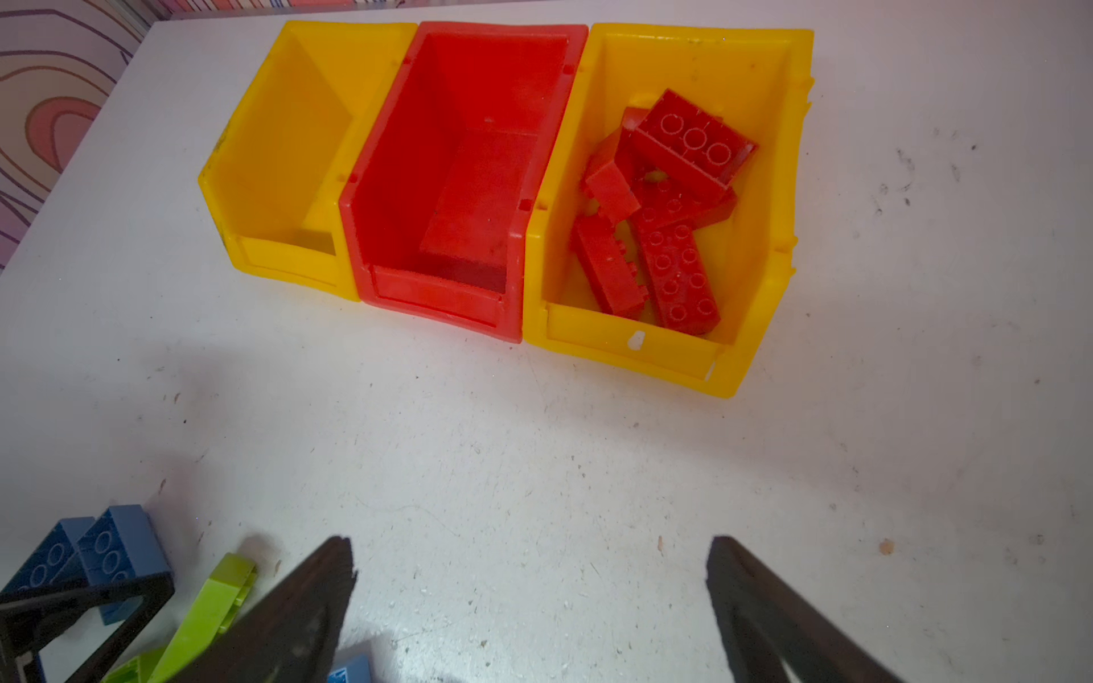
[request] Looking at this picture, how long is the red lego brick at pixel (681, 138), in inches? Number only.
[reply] 2.5
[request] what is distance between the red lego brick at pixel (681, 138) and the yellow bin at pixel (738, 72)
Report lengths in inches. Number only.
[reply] 1.7
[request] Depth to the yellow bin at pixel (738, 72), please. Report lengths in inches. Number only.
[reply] 8.7
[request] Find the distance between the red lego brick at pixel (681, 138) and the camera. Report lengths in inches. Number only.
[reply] 9.0
